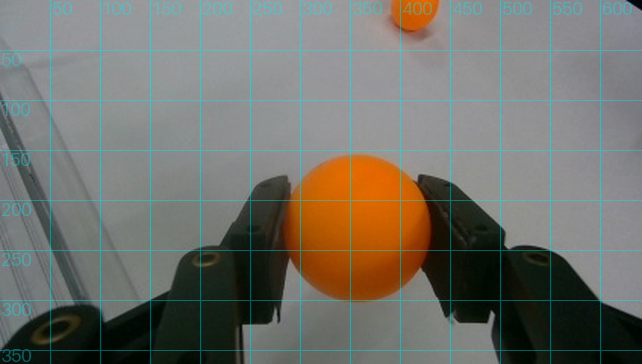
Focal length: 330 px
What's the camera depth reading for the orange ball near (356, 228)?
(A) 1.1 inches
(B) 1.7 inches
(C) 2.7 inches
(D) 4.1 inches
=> C
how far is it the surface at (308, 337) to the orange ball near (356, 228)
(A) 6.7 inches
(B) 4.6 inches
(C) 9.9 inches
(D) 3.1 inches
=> B
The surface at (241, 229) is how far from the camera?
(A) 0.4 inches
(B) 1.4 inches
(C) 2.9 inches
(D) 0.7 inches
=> C
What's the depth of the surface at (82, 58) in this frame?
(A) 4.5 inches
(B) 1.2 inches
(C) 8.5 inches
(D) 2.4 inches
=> C
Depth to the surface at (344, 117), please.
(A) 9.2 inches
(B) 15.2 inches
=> A
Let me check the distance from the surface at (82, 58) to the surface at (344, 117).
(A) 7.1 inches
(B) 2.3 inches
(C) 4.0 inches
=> A
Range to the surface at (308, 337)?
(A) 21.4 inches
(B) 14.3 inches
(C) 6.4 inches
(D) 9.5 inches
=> C
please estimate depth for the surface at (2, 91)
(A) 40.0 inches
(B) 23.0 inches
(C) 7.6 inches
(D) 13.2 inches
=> C
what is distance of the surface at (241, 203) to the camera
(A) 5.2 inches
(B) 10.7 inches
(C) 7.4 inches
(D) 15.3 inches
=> C
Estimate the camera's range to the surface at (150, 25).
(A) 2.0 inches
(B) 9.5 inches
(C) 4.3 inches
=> B
